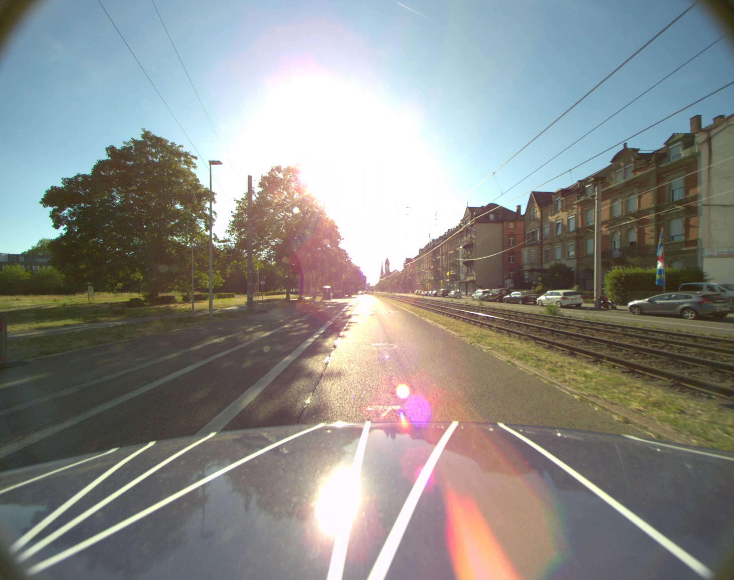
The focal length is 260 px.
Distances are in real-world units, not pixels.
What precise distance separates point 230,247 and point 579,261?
42.3m

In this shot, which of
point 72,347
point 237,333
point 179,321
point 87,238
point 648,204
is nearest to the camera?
point 72,347

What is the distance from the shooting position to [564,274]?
109 feet

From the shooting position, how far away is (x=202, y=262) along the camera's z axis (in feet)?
79.3

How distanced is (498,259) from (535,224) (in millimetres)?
10292

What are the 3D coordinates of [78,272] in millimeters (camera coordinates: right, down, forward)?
(-23666, -1665, 21020)

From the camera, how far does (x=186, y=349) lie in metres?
7.53

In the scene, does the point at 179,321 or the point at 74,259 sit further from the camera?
the point at 74,259

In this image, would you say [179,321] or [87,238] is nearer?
[179,321]

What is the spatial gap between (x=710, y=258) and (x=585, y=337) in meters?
25.6

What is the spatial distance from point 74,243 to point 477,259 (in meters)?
55.5

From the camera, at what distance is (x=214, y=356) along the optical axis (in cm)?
708

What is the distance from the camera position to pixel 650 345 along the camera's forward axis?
7111 mm

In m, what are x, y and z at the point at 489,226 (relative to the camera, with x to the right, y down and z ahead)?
(24.14, -13.33, 51.57)

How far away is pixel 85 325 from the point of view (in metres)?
11.4

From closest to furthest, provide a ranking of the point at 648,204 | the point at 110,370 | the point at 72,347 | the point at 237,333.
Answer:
the point at 110,370, the point at 72,347, the point at 237,333, the point at 648,204

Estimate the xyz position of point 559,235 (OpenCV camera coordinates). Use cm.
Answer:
(2768, -832, 3739)

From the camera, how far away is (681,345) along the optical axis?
7293 millimetres

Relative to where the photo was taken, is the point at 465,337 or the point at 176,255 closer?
the point at 465,337

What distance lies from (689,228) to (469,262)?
33086 mm

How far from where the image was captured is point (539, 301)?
2572 centimetres

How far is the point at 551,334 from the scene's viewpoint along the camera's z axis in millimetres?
8817

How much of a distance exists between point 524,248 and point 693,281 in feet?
74.7
